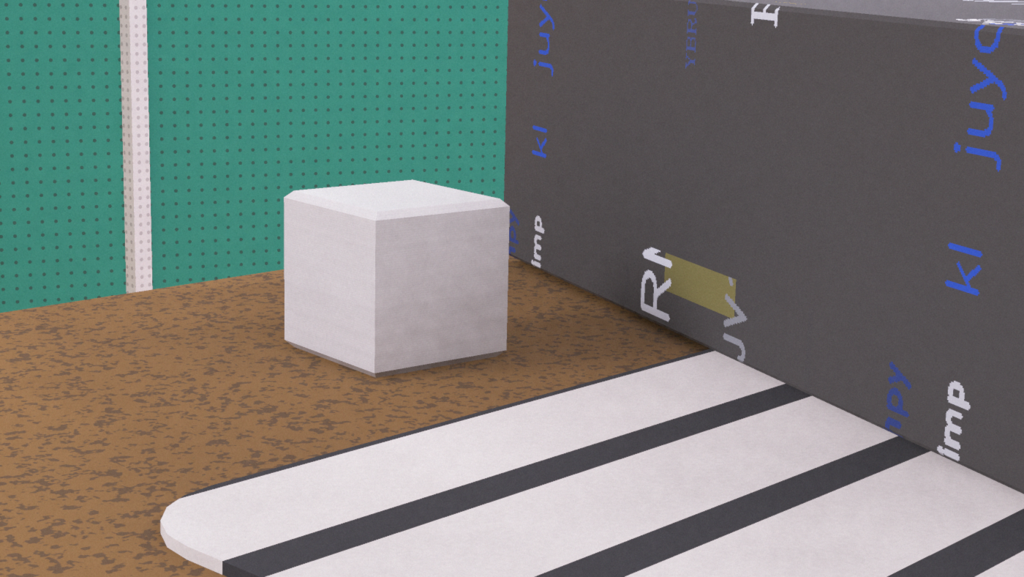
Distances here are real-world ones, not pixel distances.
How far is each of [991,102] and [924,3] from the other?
76mm

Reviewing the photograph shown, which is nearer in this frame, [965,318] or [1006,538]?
[1006,538]

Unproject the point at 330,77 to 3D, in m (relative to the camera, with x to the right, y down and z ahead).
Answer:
(-0.339, -0.393, 3.201)

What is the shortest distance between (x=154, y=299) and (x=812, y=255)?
13.9 cm

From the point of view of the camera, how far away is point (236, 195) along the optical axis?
10.442 ft

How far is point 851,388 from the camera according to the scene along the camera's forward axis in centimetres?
26.6

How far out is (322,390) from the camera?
0.281 meters

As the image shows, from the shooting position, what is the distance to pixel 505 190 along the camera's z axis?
38.8 centimetres

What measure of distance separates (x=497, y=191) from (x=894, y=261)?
312.2cm

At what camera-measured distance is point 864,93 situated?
0.258m

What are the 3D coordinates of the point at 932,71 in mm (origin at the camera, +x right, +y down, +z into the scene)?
(60, -31, 243)

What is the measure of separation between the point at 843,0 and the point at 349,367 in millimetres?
110

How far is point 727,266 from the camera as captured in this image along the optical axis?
0.980ft

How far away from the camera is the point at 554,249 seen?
365 mm

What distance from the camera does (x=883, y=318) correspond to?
0.257 metres

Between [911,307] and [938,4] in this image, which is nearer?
[911,307]

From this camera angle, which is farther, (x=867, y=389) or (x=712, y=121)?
(x=712, y=121)
